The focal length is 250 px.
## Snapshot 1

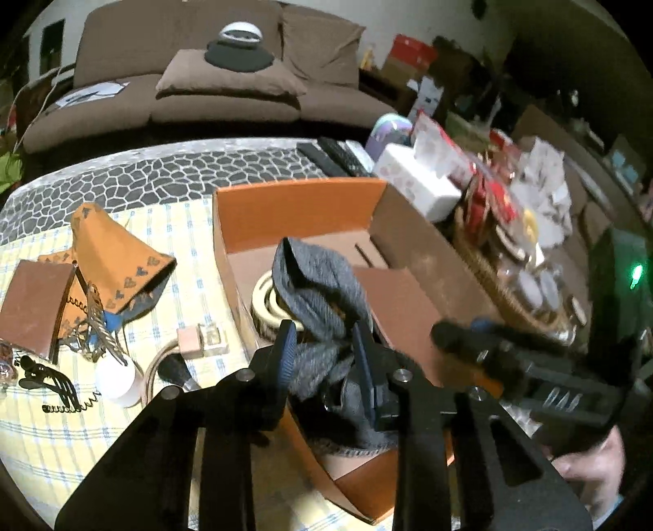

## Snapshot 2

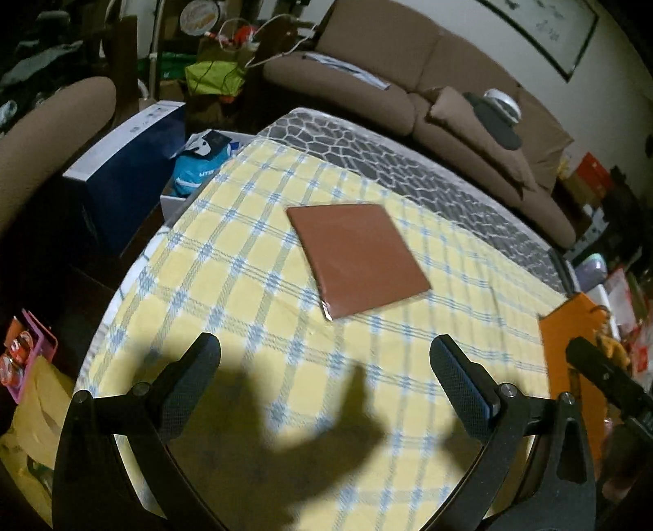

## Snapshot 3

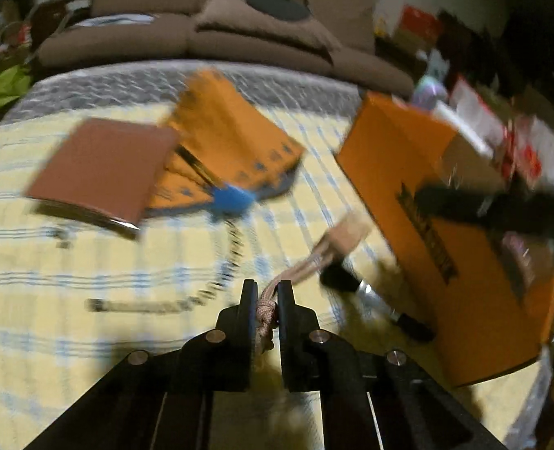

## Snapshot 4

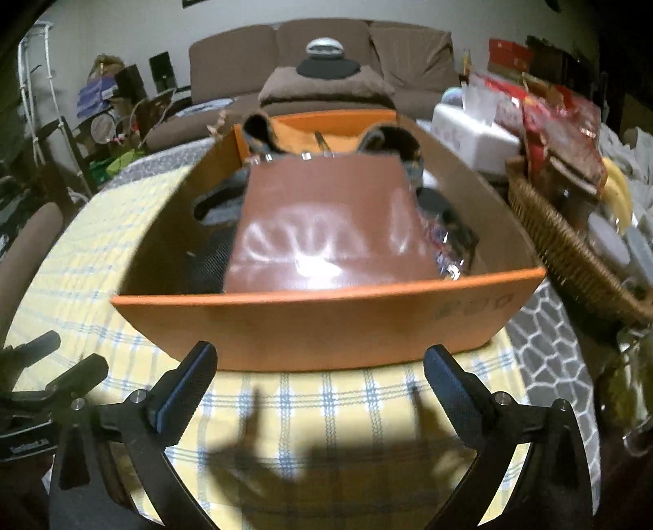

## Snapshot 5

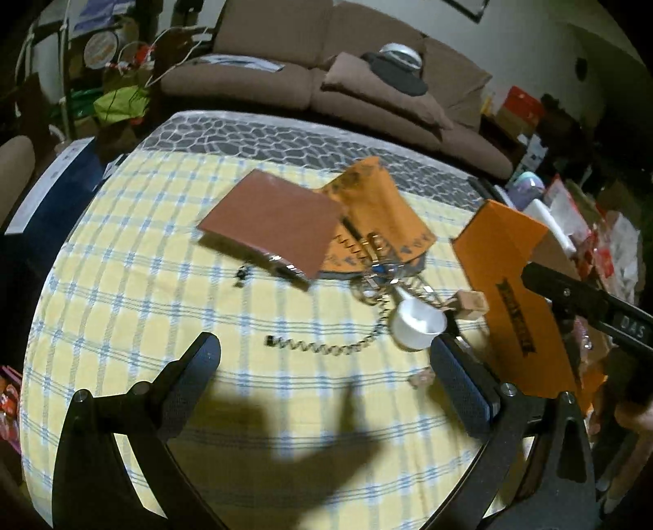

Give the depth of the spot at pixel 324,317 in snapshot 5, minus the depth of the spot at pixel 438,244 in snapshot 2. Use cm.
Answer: -7.6 centimeters
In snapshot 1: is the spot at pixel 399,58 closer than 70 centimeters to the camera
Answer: No
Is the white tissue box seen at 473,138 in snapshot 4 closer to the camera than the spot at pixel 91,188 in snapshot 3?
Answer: No
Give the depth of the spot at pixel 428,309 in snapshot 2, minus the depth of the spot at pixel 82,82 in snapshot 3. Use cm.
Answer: -5.5 centimeters
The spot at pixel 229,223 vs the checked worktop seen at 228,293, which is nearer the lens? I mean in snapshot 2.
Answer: The checked worktop seen at 228,293
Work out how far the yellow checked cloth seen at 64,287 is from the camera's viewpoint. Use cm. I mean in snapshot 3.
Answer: 11.9 centimeters
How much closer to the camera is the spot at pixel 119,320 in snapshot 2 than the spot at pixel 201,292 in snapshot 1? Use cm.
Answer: 12.5 centimeters
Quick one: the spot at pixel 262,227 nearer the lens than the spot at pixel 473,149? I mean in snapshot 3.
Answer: Yes
